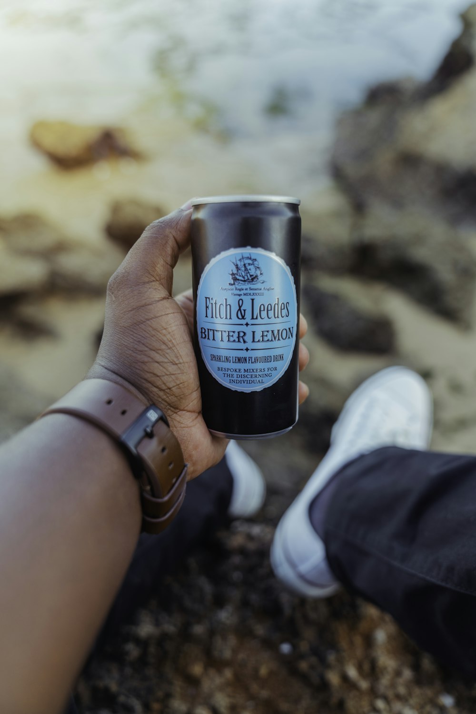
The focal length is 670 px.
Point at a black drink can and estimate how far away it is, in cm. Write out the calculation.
Location: (247, 311)
Opposite edges: (244, 195), (249, 438)
Span in the image = √((249 - 244)² + (438 - 195)²) = 243 px
Physical span ≈ 12.0 cm
Depth = focal length · physical span / span in the image = 670 · 12.0 / 243 = 33.1 cm
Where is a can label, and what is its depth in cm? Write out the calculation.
Location: (246, 318)
Opposite edges: (246, 248), (247, 391)
Span in the image = √((247 - 246)² + (391 - 248)²) = 143 px
Physical span ≈ 7.1 cm
Depth = focal length · physical span / span in the image = 670 · 7.1 / 143 = 33.3 cm
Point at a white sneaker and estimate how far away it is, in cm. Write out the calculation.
Location: (350, 440)
Opposite edges: (282, 581), (410, 371)
Span in the image = √((410 - 282)² + (581 - 371)²) = 246 px
Physical span ≈ 21.5 cm
Depth = focal length · physical span / span in the image = 670 · 21.5 / 246 = 58.6 cm
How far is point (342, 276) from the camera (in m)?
0.771
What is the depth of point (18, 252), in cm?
74.8
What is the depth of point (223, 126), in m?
0.858
